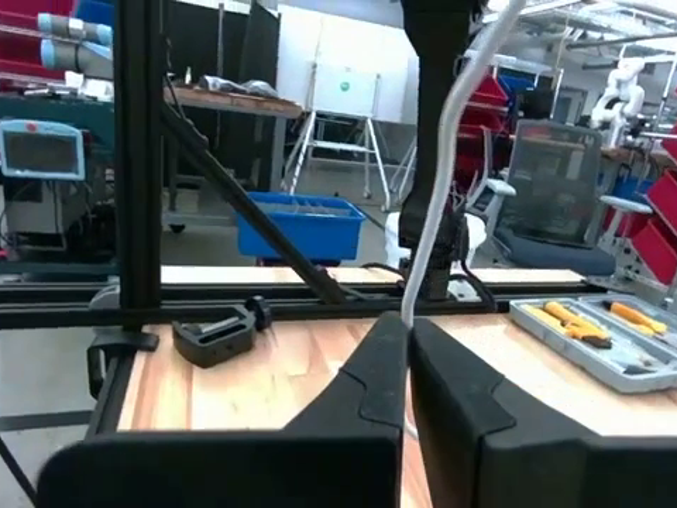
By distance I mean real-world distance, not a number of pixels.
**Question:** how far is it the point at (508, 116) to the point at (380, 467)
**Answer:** The straight-line distance between the point at (508, 116) and the point at (380, 467) is 4.935 m.

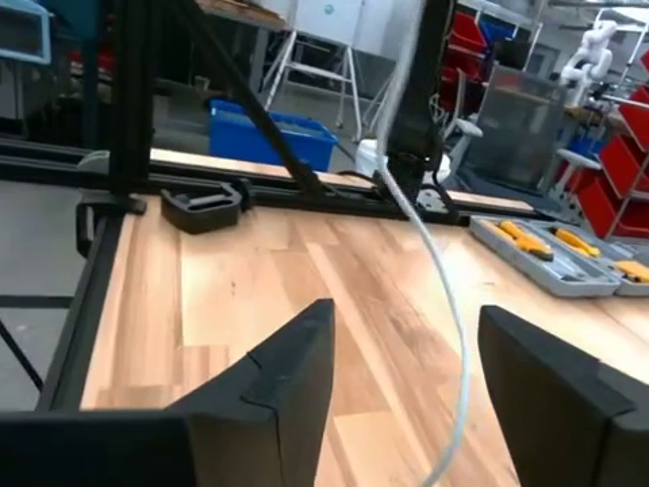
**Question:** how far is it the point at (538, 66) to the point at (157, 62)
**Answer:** The straight-line distance between the point at (538, 66) and the point at (157, 62) is 5.451 m.

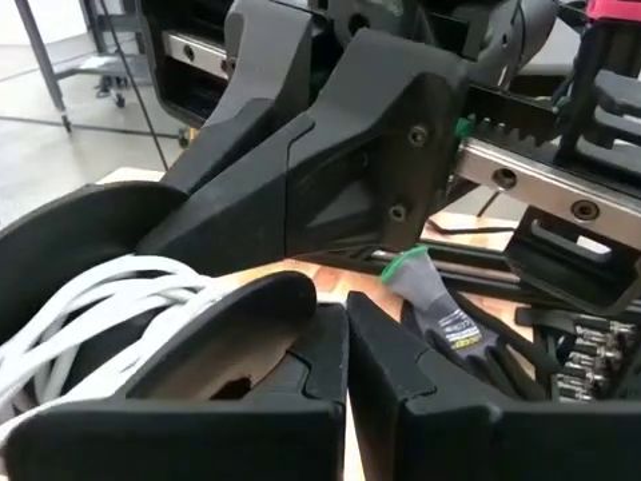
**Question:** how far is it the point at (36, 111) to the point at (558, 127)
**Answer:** The straight-line distance between the point at (36, 111) and the point at (558, 127) is 4.095 m.

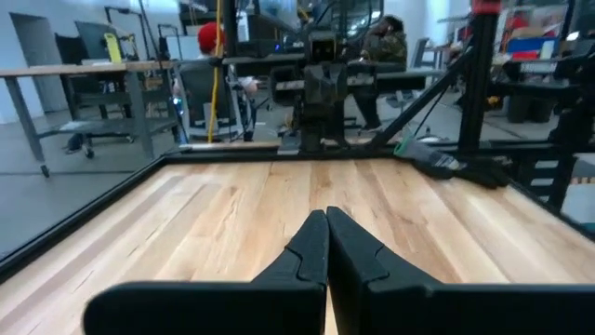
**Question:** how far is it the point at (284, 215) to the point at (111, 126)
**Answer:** The straight-line distance between the point at (284, 215) and the point at (111, 126) is 3.156 m.

